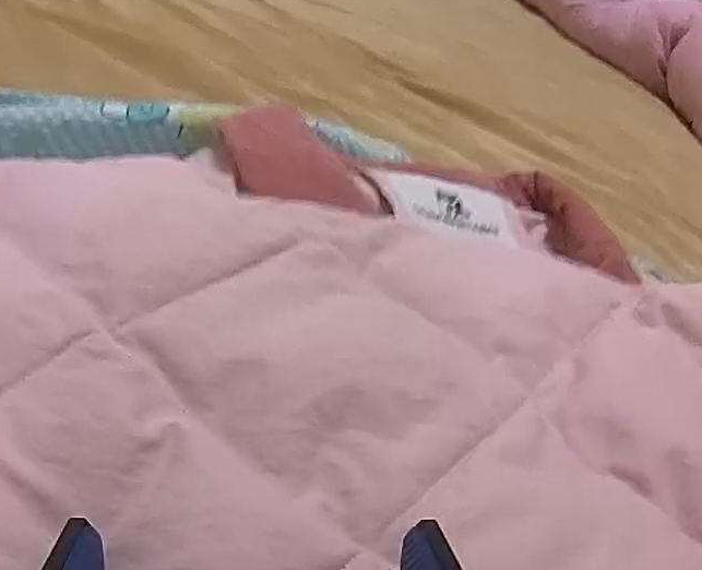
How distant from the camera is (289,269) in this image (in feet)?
0.579

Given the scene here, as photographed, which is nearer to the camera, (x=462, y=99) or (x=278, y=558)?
(x=278, y=558)

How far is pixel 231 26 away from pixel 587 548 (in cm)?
51.5

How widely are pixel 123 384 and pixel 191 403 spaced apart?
15 millimetres

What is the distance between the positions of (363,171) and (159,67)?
188 mm

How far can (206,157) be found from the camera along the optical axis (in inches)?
11.37

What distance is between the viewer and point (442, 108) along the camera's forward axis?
55.9 cm

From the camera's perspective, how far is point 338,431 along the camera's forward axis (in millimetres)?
144

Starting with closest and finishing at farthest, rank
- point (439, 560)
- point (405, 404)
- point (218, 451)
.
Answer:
point (439, 560), point (218, 451), point (405, 404)

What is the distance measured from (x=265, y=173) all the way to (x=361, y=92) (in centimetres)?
26.7

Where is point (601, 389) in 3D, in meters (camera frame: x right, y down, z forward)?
(0.073, 0.028, 0.185)

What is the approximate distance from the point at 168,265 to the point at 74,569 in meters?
0.087

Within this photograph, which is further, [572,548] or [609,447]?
[609,447]

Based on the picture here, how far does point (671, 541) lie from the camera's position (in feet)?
0.508

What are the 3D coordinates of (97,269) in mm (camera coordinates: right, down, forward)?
(-61, -5, 156)

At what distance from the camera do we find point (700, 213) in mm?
692

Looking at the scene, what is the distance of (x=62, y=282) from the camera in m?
0.151

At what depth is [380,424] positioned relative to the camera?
5.89 inches

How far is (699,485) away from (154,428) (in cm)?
14.9

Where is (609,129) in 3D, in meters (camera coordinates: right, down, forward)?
(0.332, -0.203, 0.801)

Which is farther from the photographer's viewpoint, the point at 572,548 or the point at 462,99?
the point at 462,99

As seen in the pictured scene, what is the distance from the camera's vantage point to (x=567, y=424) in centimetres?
17.2

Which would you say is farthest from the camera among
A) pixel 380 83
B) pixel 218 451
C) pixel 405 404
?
pixel 380 83
